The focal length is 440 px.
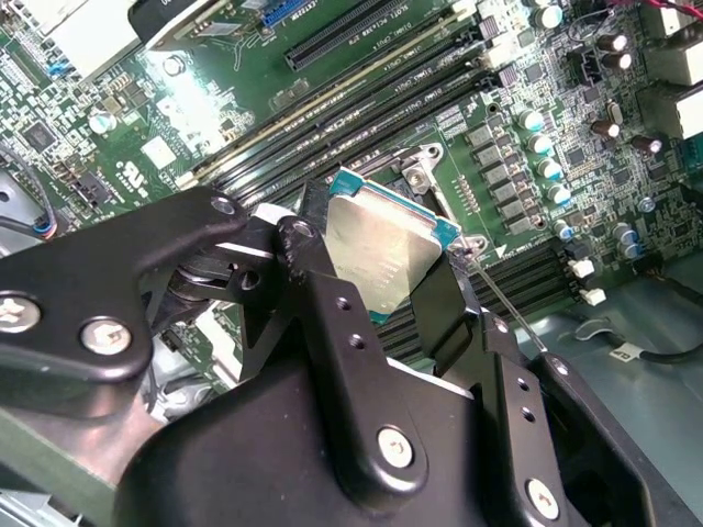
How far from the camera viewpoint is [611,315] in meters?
0.23

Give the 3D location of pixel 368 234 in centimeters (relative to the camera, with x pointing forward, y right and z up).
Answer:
(14.3, 0.6, 0.9)

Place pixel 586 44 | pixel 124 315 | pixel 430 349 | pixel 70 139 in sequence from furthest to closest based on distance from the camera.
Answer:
pixel 70 139
pixel 586 44
pixel 430 349
pixel 124 315

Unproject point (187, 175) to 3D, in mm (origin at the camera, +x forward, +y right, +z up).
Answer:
(215, -81, 43)

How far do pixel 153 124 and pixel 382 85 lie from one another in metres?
0.11

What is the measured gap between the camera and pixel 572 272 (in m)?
0.22

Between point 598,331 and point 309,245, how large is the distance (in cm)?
18.6

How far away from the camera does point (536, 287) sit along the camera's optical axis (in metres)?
0.24

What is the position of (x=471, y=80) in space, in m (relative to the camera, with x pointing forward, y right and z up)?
(0.189, 0.053, 0.079)

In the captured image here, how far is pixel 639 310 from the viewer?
224 millimetres

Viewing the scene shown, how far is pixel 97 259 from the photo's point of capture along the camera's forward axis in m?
0.07

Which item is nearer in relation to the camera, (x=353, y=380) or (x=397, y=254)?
(x=353, y=380)

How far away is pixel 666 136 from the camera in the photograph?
200mm

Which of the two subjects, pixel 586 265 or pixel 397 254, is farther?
pixel 586 265

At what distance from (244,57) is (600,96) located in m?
0.16

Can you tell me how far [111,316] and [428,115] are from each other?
17.0 cm

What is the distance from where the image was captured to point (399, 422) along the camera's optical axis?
2.63 inches

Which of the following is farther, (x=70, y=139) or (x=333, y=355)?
(x=70, y=139)

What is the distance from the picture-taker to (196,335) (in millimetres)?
264

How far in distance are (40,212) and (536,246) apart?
271 mm

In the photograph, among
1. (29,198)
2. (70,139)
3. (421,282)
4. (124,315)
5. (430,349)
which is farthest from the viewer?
(29,198)

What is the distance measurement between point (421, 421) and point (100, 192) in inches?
8.23

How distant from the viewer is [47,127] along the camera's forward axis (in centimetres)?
20.7
